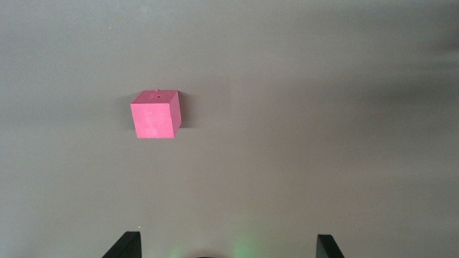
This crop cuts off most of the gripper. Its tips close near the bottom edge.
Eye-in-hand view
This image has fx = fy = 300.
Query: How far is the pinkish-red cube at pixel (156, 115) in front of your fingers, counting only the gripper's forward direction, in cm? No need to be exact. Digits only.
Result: 30
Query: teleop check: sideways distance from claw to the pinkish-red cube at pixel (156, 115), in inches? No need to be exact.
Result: left: 5
